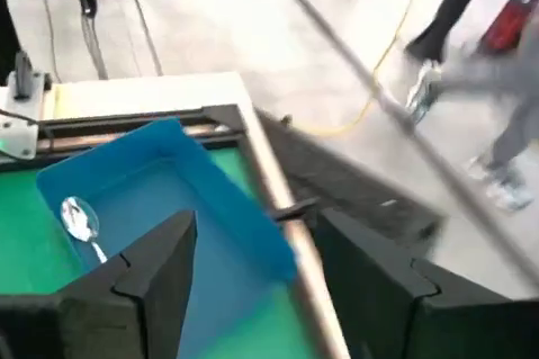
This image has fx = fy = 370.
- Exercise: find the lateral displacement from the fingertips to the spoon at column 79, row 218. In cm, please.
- left by 17.6 centimetres
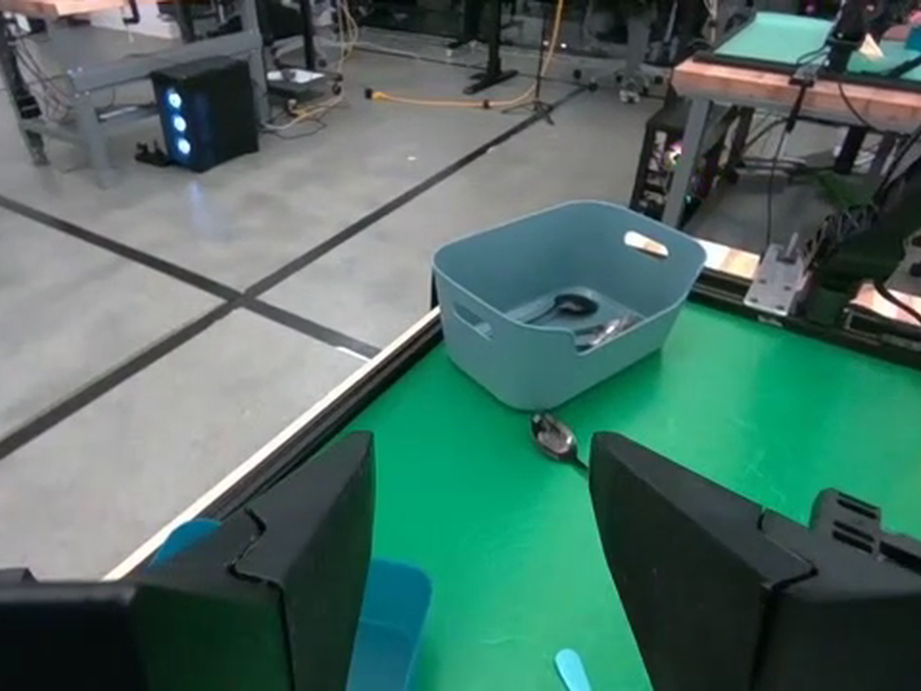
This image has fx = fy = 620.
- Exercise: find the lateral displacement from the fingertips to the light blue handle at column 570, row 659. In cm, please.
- right by 8.7 centimetres
